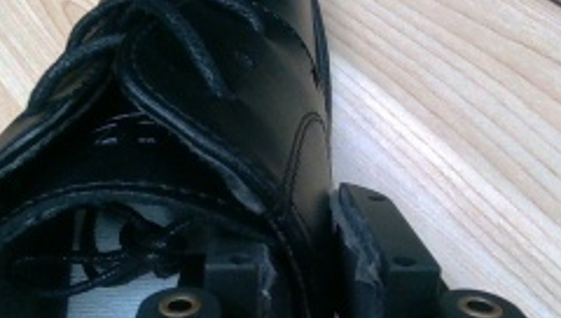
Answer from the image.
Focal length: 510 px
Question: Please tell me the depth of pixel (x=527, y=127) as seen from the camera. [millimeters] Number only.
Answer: 197

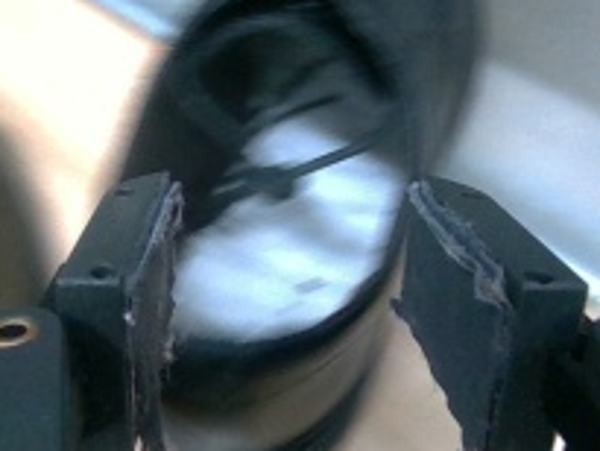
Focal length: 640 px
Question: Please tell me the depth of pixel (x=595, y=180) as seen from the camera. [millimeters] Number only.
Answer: 258

